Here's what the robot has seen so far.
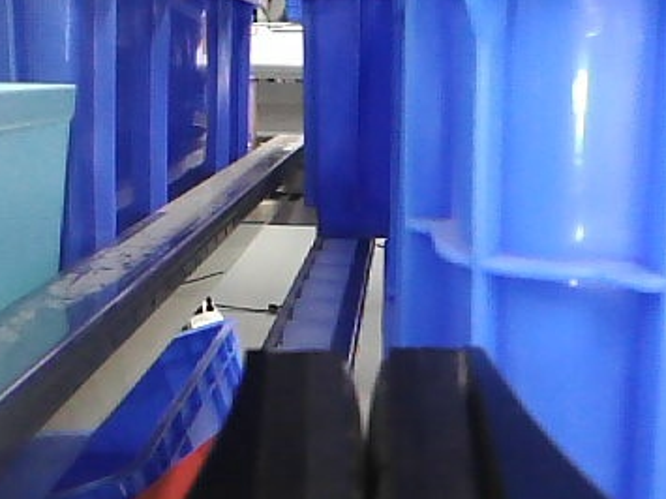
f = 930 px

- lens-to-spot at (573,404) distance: 211 mm.
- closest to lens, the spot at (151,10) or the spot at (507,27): The spot at (507,27).
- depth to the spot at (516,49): 187 mm.
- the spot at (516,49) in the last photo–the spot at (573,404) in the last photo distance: 81 mm.
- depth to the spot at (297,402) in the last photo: 101 mm.
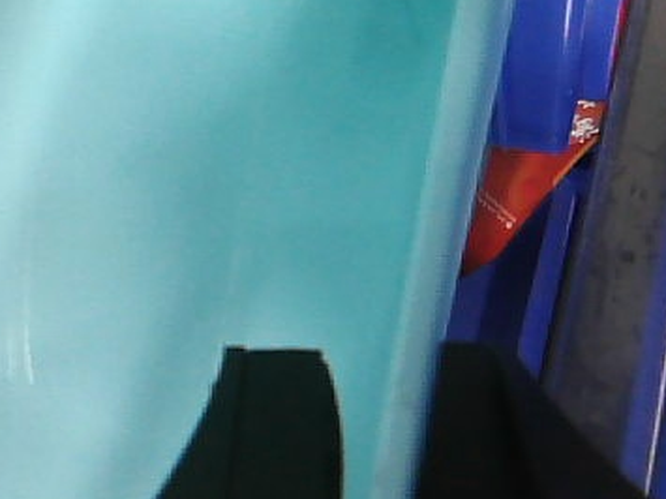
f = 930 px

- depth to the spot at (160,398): 231 mm.
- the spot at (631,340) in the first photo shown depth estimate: 198 mm.
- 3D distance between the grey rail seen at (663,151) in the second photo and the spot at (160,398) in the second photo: 186 mm.
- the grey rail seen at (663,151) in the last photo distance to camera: 311 mm.
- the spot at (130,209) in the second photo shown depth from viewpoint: 224 mm.
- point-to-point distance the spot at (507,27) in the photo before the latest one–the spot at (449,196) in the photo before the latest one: 50 mm.
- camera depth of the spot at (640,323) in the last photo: 287 mm.
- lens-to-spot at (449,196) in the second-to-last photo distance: 222 mm.
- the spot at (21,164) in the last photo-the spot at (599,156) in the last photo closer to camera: The spot at (21,164) in the last photo.
